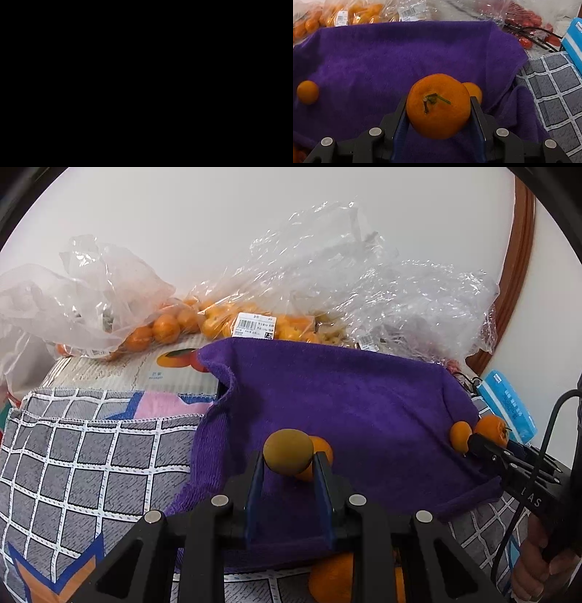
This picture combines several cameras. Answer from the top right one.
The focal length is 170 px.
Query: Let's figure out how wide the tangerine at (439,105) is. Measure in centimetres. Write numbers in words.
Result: Four centimetres
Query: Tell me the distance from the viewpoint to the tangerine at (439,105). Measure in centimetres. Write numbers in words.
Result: Nine centimetres
